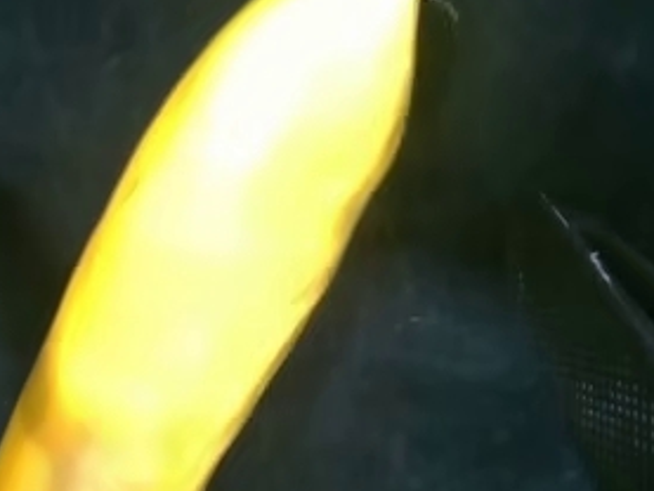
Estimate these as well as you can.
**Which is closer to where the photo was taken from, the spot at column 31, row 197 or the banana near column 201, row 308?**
the banana near column 201, row 308

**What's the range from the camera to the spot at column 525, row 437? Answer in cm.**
15.7 centimeters

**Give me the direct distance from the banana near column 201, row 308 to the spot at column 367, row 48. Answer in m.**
0.038 meters

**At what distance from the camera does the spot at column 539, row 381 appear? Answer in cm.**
15.3 centimeters

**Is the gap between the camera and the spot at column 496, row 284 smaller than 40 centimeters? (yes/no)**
yes

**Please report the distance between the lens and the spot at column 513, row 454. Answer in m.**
0.159 meters

